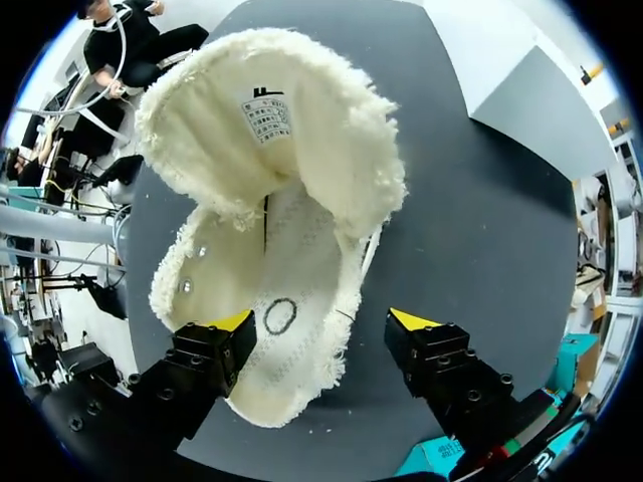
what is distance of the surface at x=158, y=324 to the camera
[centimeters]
16.7 cm
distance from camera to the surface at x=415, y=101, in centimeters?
17.5 cm
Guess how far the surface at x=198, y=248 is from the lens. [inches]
3.3 in
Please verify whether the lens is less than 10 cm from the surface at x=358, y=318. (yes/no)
no
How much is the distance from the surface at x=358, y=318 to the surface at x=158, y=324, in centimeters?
21.2 cm
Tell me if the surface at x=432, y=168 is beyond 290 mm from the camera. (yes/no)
no
